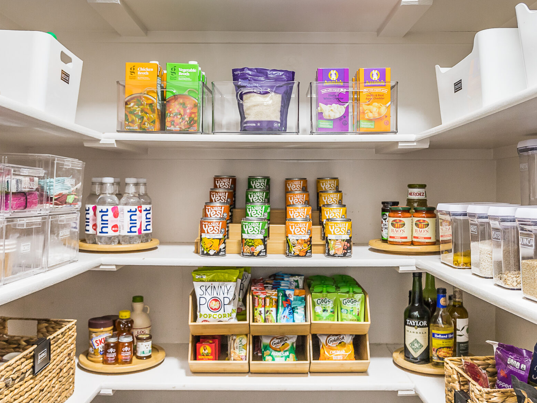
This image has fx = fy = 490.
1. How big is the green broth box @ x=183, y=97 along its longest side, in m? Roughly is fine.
0.20 m
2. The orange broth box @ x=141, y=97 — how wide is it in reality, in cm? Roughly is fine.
9 cm
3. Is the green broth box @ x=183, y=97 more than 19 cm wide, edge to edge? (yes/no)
no
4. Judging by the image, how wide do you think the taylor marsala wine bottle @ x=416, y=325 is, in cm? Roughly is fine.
7 cm
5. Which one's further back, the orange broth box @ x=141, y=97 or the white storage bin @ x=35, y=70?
the orange broth box
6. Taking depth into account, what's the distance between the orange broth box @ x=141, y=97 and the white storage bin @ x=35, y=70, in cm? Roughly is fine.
31 cm
